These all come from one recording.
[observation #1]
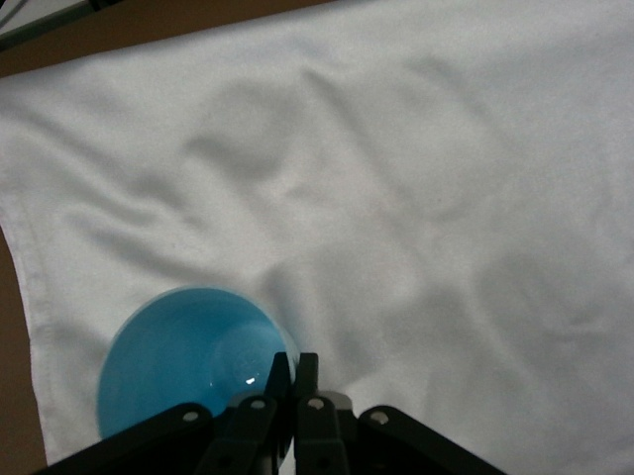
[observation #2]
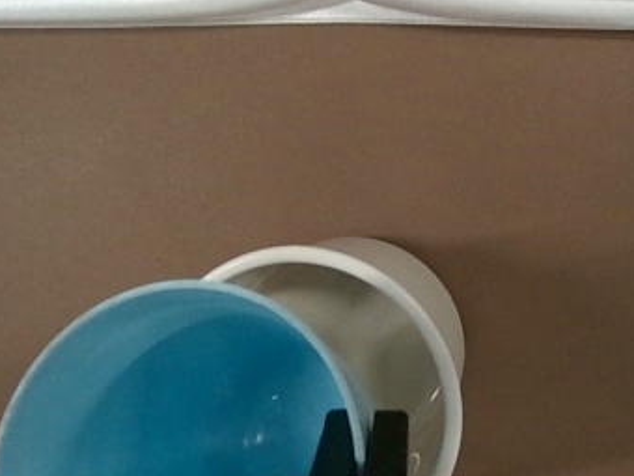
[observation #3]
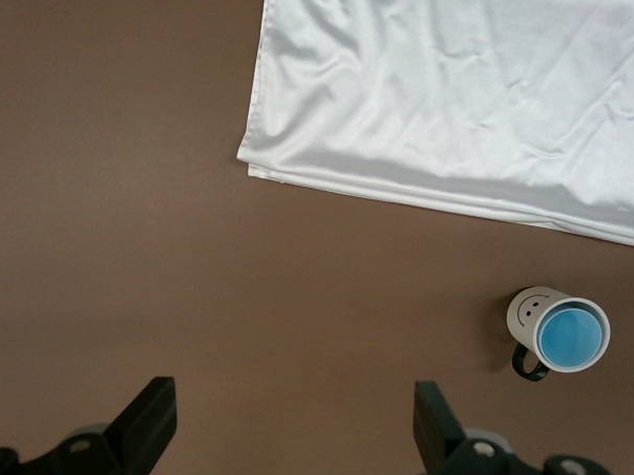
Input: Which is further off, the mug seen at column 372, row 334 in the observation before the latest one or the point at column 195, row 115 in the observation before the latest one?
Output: The point at column 195, row 115 in the observation before the latest one.
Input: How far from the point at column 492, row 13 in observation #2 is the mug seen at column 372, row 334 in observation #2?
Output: 12.8 cm.
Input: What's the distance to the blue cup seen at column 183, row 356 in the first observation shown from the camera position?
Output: 18.2 cm.
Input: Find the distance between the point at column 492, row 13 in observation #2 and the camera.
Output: 26.1 cm.
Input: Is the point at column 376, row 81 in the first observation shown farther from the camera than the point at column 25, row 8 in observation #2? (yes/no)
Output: No.
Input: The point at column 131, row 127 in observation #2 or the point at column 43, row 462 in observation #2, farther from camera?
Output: The point at column 131, row 127 in observation #2.
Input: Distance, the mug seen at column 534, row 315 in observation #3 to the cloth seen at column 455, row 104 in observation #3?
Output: 29.2 cm.
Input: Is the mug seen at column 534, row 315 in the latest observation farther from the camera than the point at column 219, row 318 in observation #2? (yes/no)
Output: Yes.
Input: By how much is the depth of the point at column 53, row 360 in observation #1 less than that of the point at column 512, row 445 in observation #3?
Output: 37.4 cm.
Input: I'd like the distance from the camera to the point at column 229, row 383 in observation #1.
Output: 20.2 cm.
